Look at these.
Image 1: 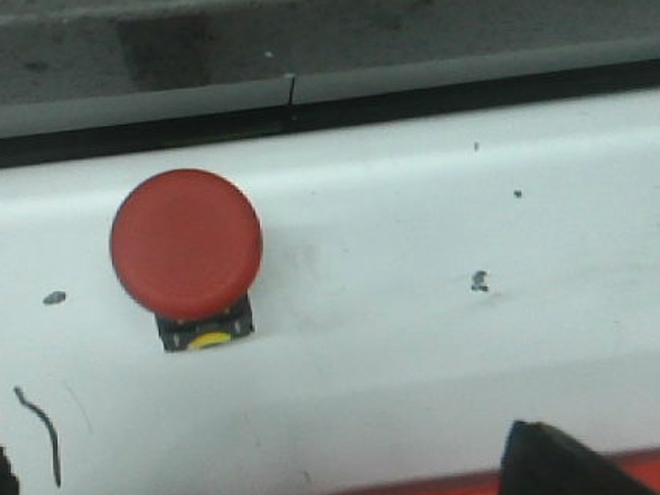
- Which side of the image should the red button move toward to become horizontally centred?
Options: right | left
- right
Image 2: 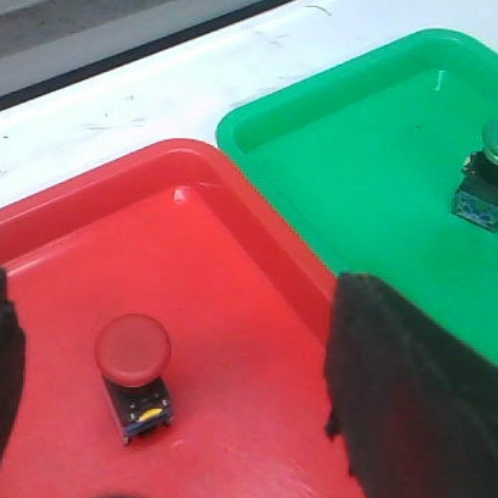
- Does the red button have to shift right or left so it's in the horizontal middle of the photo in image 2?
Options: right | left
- right
